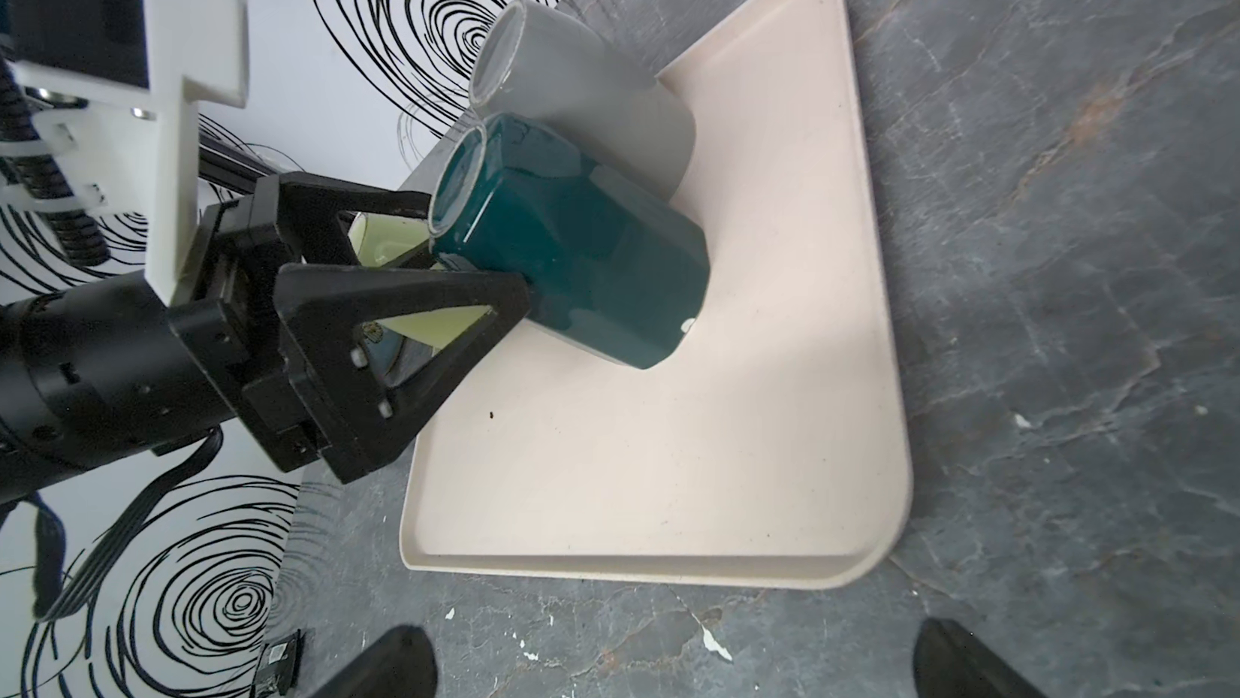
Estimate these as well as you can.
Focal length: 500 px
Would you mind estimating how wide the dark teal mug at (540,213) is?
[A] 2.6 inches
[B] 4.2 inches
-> A
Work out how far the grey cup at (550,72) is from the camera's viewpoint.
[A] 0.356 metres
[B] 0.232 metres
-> B
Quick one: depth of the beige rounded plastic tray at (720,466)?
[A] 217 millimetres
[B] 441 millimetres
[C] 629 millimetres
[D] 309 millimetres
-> A
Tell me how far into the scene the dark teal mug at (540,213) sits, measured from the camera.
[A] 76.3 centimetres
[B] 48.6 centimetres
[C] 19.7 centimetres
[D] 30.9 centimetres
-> C
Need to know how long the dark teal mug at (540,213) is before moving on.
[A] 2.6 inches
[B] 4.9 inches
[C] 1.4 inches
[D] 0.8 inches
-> B
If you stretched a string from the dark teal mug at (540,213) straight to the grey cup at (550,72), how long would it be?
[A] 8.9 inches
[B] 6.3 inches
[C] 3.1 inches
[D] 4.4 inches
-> C
